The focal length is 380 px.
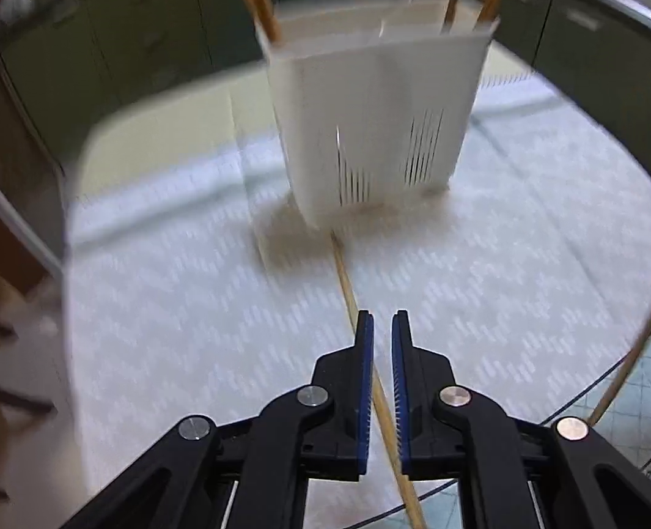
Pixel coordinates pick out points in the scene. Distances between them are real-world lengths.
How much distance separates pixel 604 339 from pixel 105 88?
1.793 m

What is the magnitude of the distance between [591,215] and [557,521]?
13.00 inches

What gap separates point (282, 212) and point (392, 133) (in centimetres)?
12.2

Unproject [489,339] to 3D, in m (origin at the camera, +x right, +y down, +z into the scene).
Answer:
(0.113, 0.054, 0.244)

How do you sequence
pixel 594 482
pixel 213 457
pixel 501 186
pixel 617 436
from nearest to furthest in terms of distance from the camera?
pixel 594 482, pixel 213 457, pixel 617 436, pixel 501 186

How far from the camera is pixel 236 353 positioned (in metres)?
0.255

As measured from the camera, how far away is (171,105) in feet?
1.391

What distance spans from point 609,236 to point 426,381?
1.005ft

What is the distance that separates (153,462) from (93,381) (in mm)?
243

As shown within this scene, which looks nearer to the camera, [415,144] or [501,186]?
[415,144]

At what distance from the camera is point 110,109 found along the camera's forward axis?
139.3 centimetres

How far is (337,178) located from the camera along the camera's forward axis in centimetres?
25.7

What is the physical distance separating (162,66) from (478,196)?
5.347ft

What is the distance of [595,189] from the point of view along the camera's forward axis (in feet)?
1.000

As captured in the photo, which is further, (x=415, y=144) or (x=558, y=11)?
(x=558, y=11)

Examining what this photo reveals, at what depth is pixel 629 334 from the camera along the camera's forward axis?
0.745 feet

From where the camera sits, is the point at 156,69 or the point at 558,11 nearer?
the point at 558,11

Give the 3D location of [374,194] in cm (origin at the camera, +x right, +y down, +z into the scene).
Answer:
(3.8, -5.4, 28.8)

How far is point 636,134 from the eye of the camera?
61.4 centimetres

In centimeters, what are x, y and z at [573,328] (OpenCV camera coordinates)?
(18.5, 5.3, 23.8)

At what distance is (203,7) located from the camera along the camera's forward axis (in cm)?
130.7

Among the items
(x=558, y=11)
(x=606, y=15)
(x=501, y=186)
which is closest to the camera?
(x=501, y=186)

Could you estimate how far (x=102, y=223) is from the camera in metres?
0.329
